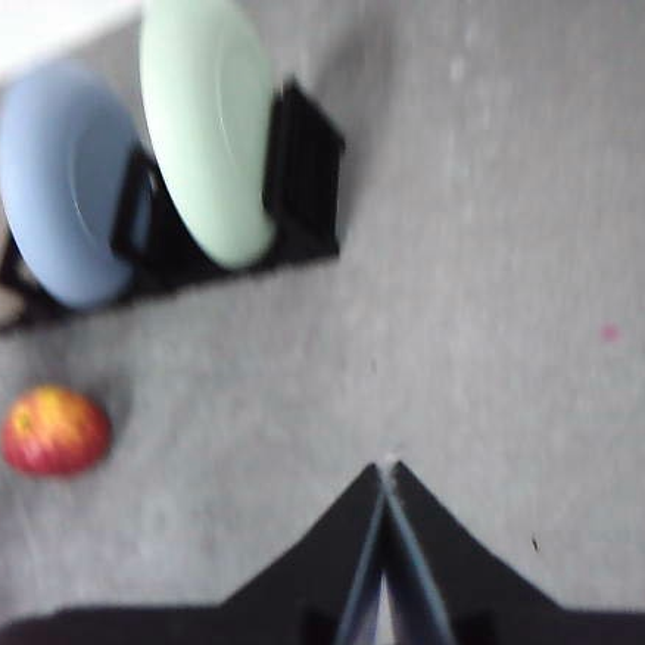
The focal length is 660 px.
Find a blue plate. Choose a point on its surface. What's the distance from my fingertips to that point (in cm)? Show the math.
Where the fingertips would meet: at (388, 479), depth ≈ 13.4 cm
Blue plate: at (65, 183), depth ≈ 46.4 cm
Ahead = object depth − fingertip depth = 46.4 − 13.4 = 33.0 cm
Right of the fingertips ≈ -22.5 cm
Down from the fingertips ≈ -14.3 cm
Straight-line distance = √(ahead² + right² + down²) = √(33.0² + (-22.5)² + (-14.3)²) = 42.4 cm
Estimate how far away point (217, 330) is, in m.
0.549
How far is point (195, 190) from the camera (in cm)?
39.1
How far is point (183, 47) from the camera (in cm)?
37.3
